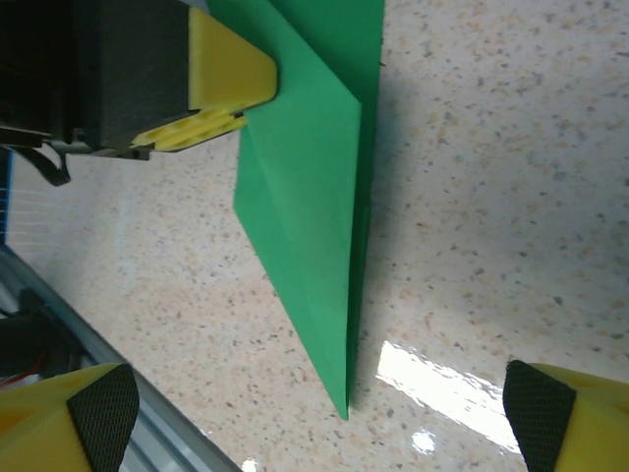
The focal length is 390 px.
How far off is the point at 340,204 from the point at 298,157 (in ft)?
0.089

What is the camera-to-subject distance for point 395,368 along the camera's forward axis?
0.522 ft

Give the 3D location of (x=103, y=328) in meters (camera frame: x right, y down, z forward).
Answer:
(-0.194, 0.081, 0.348)

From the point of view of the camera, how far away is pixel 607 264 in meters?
0.115

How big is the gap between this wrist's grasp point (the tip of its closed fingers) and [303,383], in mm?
106

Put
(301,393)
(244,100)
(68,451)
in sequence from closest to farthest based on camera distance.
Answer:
(68,451) < (244,100) < (301,393)

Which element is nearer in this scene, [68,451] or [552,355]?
[68,451]

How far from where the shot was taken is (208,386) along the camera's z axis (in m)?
0.243

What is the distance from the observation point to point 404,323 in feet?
0.516

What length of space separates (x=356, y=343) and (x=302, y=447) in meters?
0.066

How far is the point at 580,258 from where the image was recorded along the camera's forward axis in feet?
0.391

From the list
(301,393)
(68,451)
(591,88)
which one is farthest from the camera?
(301,393)

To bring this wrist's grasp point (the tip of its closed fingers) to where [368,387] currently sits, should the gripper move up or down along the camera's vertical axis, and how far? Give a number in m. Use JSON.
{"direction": "down", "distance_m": 0.030}

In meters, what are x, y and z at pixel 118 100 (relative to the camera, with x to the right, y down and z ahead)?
(-0.070, -0.049, 0.135)

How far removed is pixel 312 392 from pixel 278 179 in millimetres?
104

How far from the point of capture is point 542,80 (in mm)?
127

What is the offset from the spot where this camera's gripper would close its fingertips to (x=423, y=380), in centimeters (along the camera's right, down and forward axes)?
(4.1, 2.1, 5.9)

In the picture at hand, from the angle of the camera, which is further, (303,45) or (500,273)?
(303,45)

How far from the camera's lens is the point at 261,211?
0.683 feet

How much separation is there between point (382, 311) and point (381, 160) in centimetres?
6.4

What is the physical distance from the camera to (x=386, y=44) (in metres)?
0.165

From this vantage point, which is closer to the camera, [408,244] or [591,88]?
[591,88]

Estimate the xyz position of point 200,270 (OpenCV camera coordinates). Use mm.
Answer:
(-75, 20, 251)

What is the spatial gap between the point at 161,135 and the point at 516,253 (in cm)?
14.1

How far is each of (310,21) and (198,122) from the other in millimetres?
78

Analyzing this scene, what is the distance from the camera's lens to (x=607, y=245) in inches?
4.52

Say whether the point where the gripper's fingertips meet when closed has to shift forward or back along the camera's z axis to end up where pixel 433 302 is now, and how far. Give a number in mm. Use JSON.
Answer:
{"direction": "forward", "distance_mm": 57}
